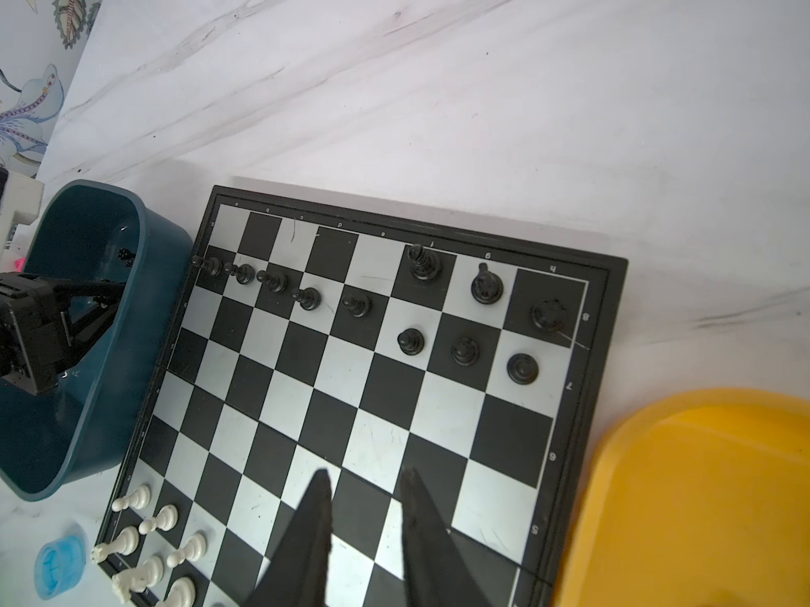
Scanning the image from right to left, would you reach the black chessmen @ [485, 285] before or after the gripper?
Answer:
before
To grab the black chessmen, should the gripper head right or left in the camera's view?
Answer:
right
